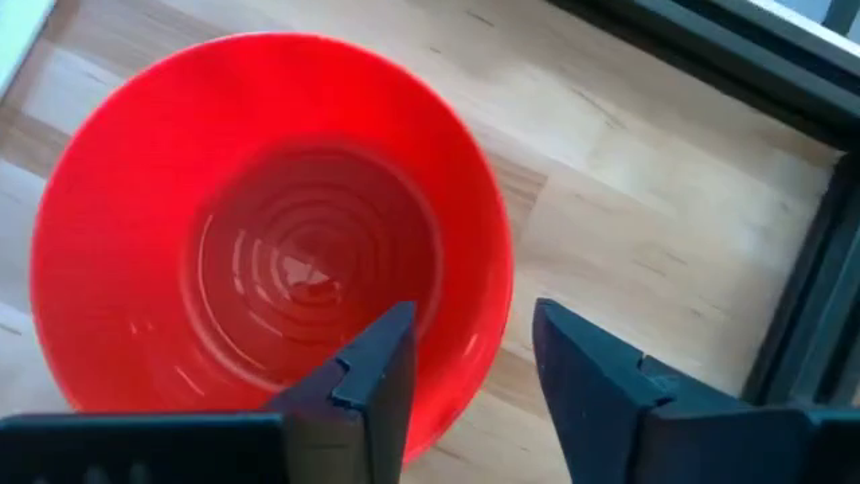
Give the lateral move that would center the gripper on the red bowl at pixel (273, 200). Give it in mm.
Left by 67mm.
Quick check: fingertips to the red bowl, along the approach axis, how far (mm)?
About 49mm.
